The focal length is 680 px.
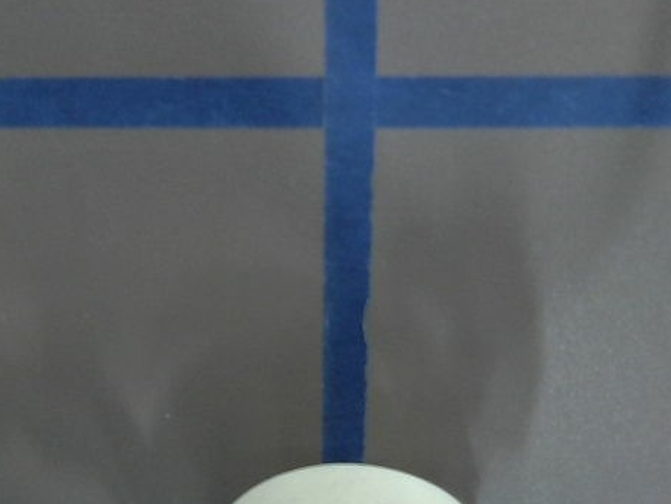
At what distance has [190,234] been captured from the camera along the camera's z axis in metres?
0.14

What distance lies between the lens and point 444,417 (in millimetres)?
154

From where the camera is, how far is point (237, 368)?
0.15m

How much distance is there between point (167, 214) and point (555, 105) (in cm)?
8.0

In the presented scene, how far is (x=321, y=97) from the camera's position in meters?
0.13

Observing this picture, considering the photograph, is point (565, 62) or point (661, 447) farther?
point (661, 447)

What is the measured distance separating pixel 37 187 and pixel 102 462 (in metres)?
0.07

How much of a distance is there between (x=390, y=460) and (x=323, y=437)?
17mm

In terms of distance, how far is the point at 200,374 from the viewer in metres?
0.15

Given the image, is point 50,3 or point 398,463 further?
point 398,463

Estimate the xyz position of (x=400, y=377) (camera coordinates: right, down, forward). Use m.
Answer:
(0.014, 0.028, 0.151)

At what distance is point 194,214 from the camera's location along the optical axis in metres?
0.14

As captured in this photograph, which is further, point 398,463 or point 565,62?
point 398,463

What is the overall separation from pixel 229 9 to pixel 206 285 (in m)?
0.06

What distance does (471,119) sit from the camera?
0.440 ft

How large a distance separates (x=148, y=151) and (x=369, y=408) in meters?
0.07

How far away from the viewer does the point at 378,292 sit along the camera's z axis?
14.5 centimetres

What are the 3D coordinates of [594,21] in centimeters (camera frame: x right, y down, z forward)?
(4.8, -4.3, 12.9)

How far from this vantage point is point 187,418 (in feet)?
0.51

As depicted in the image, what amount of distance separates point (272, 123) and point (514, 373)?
0.07m

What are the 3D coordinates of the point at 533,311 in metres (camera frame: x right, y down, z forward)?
(0.042, 0.013, 0.147)
